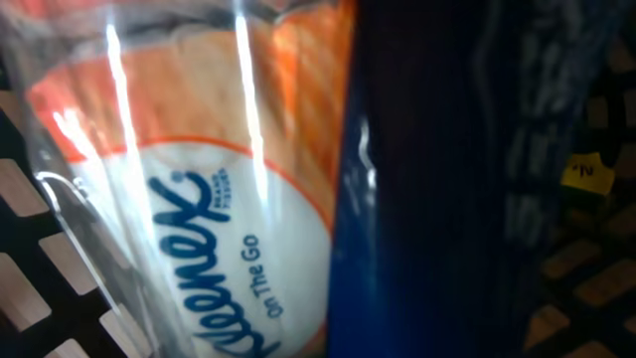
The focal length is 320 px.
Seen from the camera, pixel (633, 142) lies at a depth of 6.0 in.
